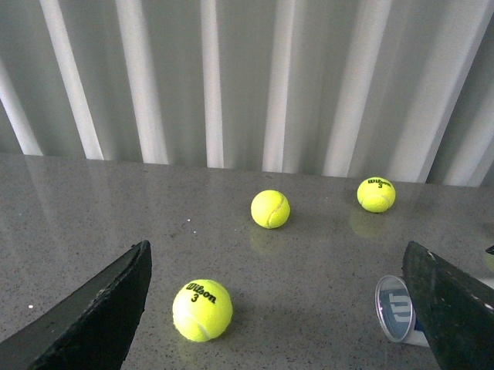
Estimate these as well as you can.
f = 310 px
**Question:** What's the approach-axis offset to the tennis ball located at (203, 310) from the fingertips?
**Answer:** 14.3 centimetres in the pointing direction.

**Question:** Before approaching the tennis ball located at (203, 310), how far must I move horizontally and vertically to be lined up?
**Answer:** Just 5.5 centimetres to the left and 20.7 centimetres down.

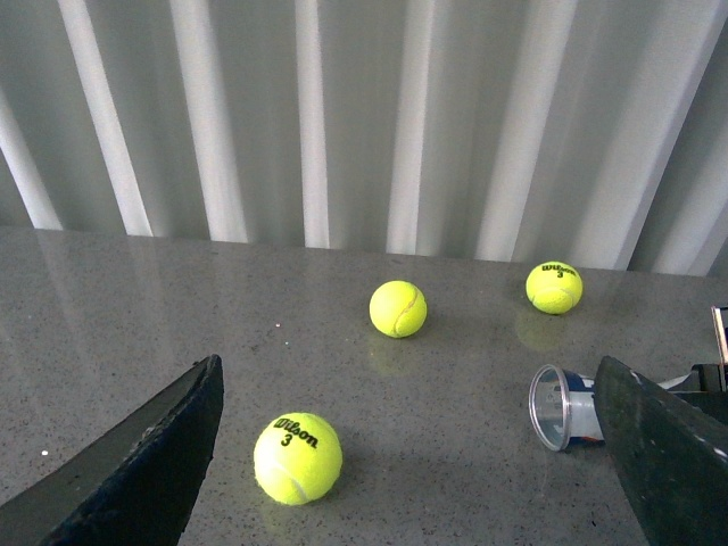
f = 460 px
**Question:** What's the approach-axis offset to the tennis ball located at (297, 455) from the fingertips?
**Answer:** 14.4 centimetres in the pointing direction.

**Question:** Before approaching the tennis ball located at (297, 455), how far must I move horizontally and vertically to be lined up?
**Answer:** Just 5.7 centimetres to the left and 20.6 centimetres down.

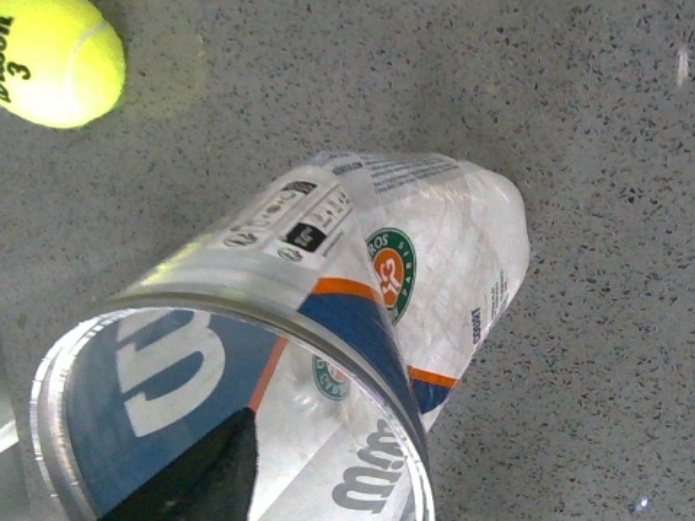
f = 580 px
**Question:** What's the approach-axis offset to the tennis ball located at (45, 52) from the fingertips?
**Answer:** 22.7 centimetres in the pointing direction.

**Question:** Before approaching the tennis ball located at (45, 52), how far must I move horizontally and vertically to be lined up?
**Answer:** Just 19.0 centimetres to the left and 3.9 centimetres up.

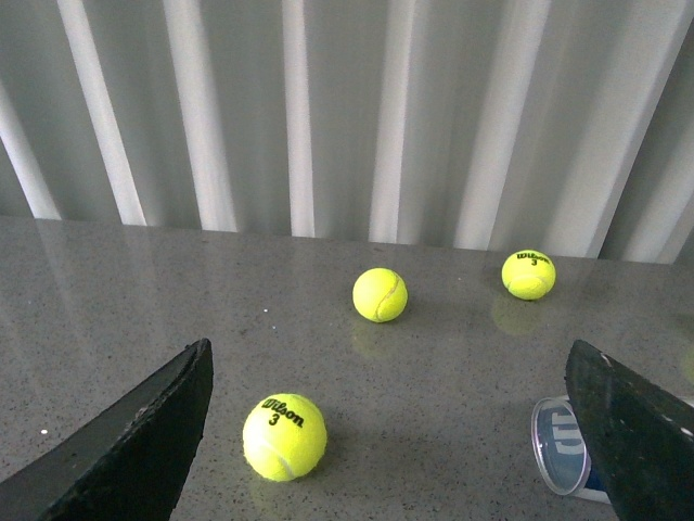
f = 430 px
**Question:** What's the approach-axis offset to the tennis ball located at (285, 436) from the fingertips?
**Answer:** 14.3 centimetres in the pointing direction.

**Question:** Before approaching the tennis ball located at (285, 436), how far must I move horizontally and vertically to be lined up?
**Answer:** Just 5.5 centimetres to the left and 20.8 centimetres down.

